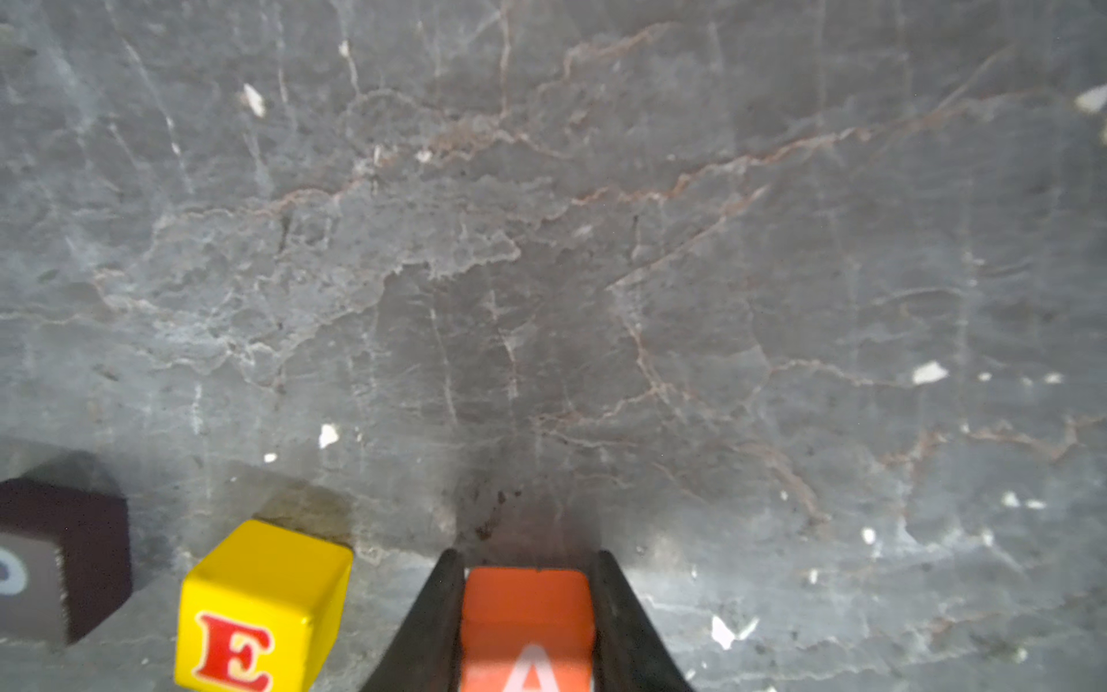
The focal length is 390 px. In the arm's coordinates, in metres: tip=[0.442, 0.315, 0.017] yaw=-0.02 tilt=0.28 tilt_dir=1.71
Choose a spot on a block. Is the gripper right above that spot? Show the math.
Block: pixel (263, 594)
Where the gripper would land: (535, 567)
Error right in the image ≈ -0.058 m
Error up in the image ≈ 0.003 m
Image right, in the arm's axes = (cos(yaw), sin(yaw)) = (cos(-0.02), sin(-0.02)) = (1.000, -0.020)
Image up, in the arm's axes = (-sin(yaw), cos(yaw)) = (0.020, 1.000)
Move = error right * image right + error up * image up = -0.058 * (1.000, -0.020) + 0.003 * (0.020, 1.000) = (-0.058, 0.004) m
New position = tip + move = (0.442, 0.315) + (-0.058, 0.004) = (0.384, 0.319) m
Length of the move = sqrt((-0.058)^2 + 0.004^2) = 0.058 m
Lined up (within 0.02 m)? 0.058 >= 0.02, so no
